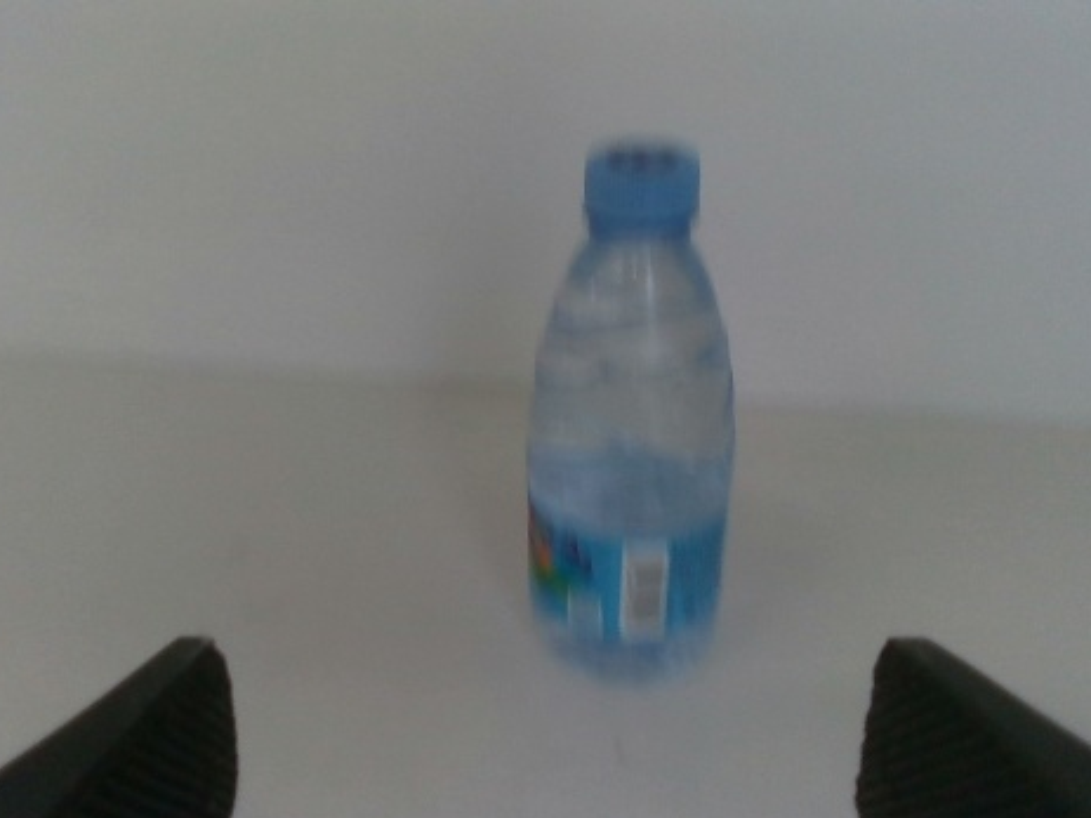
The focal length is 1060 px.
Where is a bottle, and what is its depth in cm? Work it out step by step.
Pixel: (625, 611)
Edges: (531, 410), (731, 410)
Apparent span = 731 − 531 = 200 px
Actual span ≈ 6.2 cm
Depth = focal length × actual span / apparent span = 1060 × 6.2 / 200 = 32.9 cm
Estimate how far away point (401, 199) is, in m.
0.491
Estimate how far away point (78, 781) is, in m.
0.084
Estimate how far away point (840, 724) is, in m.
0.347
